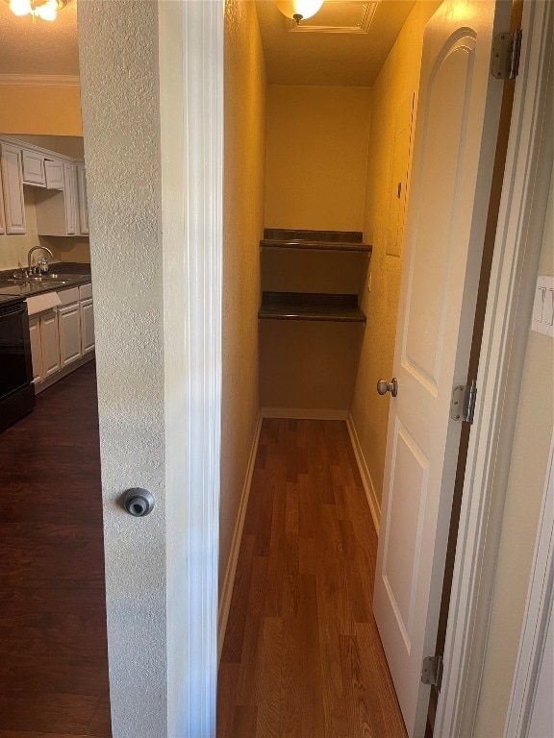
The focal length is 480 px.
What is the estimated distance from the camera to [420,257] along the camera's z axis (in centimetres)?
150

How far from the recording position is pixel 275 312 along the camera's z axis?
136 inches

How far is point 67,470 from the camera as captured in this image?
308 centimetres

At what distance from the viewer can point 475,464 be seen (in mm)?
1139

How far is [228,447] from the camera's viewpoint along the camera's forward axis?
1.91 m

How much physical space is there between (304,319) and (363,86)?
1.74 m

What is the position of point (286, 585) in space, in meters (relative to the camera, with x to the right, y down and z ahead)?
(0.04, 0.94, 2.10)

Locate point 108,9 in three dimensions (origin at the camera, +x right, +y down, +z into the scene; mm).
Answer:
(-249, -530, 712)

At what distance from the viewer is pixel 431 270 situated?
4.59 feet

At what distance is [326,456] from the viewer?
3.41 m

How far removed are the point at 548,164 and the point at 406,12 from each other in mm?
1859

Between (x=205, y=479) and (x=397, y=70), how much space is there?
249cm

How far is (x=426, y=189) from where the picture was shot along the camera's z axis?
147 centimetres

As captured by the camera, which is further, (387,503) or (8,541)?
(8,541)

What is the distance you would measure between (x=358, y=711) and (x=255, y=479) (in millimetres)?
1583

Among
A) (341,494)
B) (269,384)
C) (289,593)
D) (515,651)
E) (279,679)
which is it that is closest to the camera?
(515,651)

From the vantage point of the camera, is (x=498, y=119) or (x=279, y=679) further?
(x=279, y=679)

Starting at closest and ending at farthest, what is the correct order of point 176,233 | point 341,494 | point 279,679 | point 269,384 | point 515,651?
point 176,233 → point 515,651 → point 279,679 → point 341,494 → point 269,384

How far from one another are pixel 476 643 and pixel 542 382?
679 mm

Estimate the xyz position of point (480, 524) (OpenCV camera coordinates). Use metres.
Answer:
(0.47, 0.36, 1.12)

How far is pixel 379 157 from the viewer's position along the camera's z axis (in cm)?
308

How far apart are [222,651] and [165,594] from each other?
101cm

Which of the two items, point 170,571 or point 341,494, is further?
point 341,494
